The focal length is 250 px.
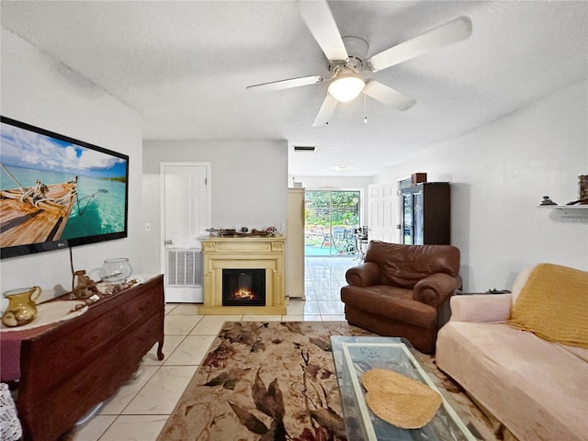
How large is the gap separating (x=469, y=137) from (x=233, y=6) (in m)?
3.33

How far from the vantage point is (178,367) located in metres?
2.21

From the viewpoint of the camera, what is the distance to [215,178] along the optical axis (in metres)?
3.71

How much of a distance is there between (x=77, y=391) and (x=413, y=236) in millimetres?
4071

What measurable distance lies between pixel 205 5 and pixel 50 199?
1.54 metres

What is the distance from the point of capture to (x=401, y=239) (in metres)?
4.79

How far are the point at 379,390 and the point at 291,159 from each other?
4.22 m

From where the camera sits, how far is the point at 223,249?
11.2 ft

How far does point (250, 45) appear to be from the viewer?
1.56 meters

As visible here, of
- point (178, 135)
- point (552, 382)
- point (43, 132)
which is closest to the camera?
point (552, 382)

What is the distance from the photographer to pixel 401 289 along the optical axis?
2.90 meters

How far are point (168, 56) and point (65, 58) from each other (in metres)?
0.74

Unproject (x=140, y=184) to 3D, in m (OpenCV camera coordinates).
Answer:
(-1.63, -0.38, 2.67)

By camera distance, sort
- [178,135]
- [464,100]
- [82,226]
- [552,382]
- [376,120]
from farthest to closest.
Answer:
[178,135] → [376,120] → [464,100] → [82,226] → [552,382]

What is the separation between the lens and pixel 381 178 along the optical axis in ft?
22.4

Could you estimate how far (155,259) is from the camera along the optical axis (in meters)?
3.72

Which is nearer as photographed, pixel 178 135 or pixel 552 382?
pixel 552 382

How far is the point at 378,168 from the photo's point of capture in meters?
6.23

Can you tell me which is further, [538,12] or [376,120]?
[376,120]

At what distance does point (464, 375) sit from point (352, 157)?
3.90 m

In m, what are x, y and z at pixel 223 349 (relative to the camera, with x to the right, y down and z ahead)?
(-0.69, 1.26, 2.47)

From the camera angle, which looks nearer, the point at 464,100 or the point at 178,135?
the point at 464,100

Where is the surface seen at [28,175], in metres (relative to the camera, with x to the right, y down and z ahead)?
(-1.60, -0.27, 1.52)
